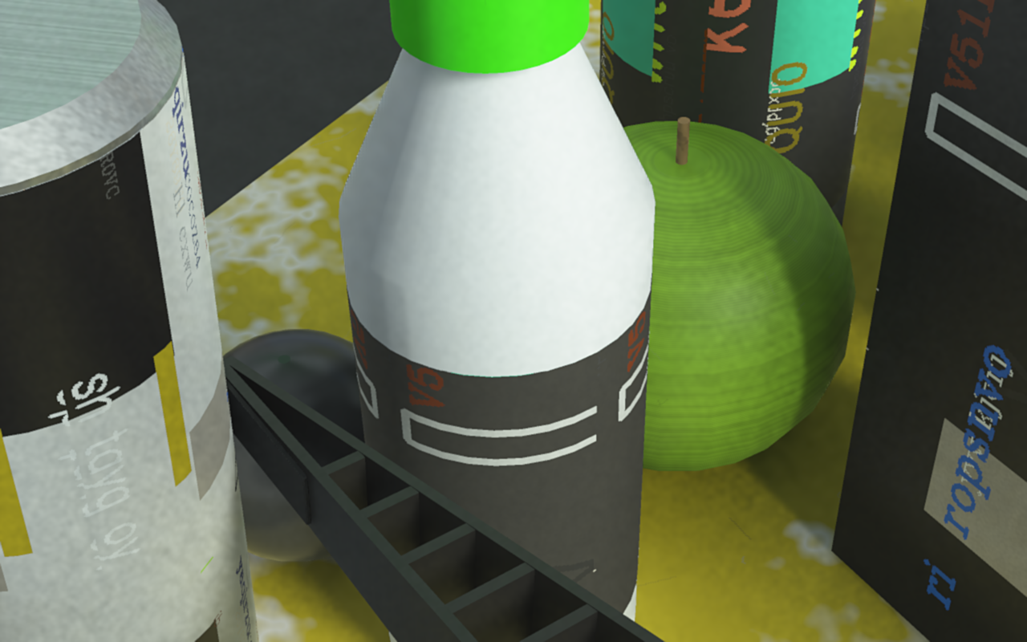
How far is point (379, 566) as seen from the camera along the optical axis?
0.644 feet

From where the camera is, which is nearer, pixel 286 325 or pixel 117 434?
pixel 117 434

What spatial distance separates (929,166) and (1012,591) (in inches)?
3.31

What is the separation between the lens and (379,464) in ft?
0.677

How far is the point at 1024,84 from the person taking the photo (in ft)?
0.782

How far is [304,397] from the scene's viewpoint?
0.310 meters

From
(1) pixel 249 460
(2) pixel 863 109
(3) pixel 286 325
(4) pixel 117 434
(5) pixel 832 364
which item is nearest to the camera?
(4) pixel 117 434

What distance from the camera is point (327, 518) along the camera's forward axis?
20.6cm

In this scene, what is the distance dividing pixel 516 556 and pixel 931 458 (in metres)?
0.129

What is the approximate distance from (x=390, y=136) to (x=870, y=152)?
24.7 centimetres

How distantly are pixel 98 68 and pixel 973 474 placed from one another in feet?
0.606

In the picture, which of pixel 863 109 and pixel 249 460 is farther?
pixel 863 109

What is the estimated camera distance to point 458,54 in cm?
22.3

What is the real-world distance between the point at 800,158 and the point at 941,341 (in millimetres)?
116

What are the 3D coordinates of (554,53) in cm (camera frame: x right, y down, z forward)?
(0.6, -3.9, 22.6)

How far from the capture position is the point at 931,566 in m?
0.308

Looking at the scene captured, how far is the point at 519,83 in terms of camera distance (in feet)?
0.750

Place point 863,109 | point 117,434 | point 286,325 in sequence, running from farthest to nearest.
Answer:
point 863,109 → point 286,325 → point 117,434

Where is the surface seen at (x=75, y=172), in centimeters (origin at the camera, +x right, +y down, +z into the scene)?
(-4.5, -1.5, 16.0)

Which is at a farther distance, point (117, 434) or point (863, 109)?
point (863, 109)

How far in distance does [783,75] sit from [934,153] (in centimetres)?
11.1

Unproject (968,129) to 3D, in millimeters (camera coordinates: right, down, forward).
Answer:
(74, -31, 252)

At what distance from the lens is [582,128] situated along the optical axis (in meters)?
0.236
